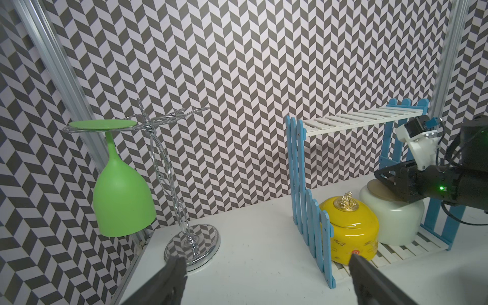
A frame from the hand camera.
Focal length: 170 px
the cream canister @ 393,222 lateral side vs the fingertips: right
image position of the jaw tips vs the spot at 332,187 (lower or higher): lower
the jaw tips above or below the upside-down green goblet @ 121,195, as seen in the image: below
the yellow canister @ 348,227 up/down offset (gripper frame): down 169 mm
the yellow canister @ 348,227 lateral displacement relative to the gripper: right 177 mm
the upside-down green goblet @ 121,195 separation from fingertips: 297 mm
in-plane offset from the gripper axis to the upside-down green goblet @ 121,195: left 229 mm, then down 84 mm
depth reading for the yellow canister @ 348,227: 339 mm
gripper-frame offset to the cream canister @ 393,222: right 291 mm, then down 183 mm, then forward 215 mm
